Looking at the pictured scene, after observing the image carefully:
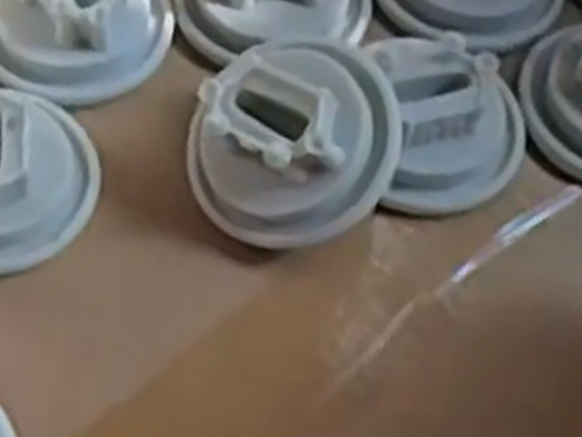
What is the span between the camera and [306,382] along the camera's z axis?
35.9 centimetres

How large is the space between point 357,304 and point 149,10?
12.1 cm

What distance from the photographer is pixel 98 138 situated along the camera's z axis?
39.7 cm

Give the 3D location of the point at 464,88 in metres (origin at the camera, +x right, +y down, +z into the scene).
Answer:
(0.053, -0.040, 0.394)

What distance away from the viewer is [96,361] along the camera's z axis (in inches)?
13.99

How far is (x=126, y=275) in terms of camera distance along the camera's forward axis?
0.372 m

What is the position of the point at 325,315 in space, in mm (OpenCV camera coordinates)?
(10, 28, 370)

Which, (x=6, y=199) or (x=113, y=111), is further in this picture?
(x=113, y=111)

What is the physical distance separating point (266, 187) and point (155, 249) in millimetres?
40

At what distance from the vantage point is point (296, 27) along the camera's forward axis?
413 mm

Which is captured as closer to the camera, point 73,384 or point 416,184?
point 73,384

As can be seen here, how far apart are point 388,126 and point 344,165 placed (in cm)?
1.9

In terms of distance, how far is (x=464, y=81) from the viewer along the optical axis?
1.292 feet

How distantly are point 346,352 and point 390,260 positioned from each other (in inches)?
1.31

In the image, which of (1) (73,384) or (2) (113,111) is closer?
(1) (73,384)

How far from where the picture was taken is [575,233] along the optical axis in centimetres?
39.1

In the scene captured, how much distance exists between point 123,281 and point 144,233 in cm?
1.8

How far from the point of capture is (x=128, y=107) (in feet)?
1.332

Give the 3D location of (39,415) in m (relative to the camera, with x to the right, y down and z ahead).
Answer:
(-0.068, 0.053, 0.342)

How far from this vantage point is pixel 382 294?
1.224 ft
